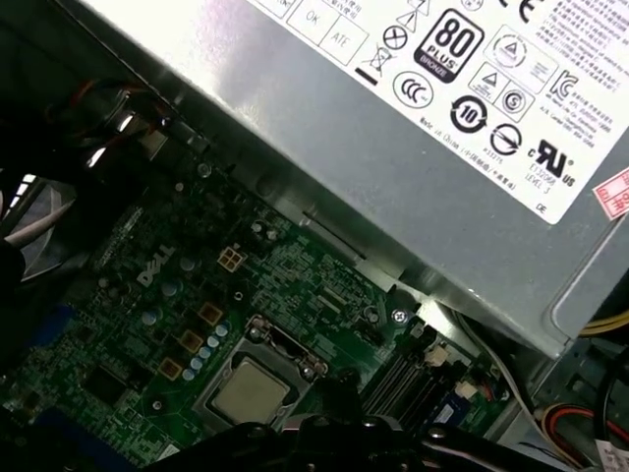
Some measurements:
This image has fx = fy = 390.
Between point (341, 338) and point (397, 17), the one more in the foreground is point (397, 17).
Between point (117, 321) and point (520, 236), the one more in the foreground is point (520, 236).
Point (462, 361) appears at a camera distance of 212 millimeters.
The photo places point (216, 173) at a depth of 213 millimeters.
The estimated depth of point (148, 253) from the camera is 212 millimeters.
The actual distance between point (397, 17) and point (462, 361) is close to 189 millimeters.
